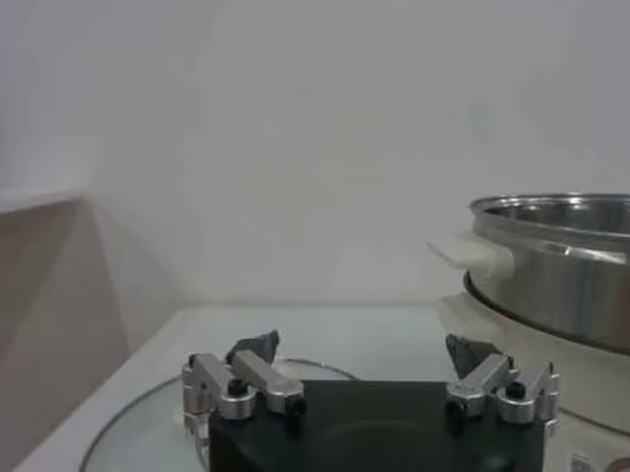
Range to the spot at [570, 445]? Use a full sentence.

The camera is separated from the spot at [570, 445] by 27 cm.

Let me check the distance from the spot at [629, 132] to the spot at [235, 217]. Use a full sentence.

distance from the spot at [629, 132] to the spot at [235, 217] is roughly 65 cm

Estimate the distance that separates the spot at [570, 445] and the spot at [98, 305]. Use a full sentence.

The spot at [98, 305] lies at a distance from the spot at [570, 445] of about 76 cm.

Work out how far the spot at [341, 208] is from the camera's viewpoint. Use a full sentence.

In camera coordinates, the spot at [341, 208] has a depth of 71 cm.

